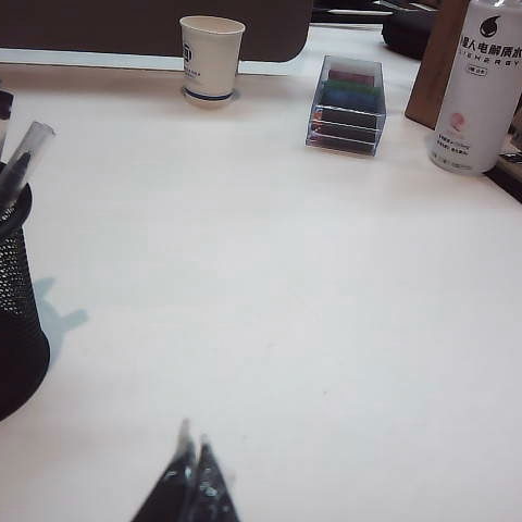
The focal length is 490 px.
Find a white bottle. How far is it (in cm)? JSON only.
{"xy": [501, 29], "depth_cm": 41.8}
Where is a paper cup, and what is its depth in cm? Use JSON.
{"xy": [211, 38], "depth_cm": 52.7}
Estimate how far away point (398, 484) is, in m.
0.225
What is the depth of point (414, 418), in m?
0.255
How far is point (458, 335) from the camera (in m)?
0.308
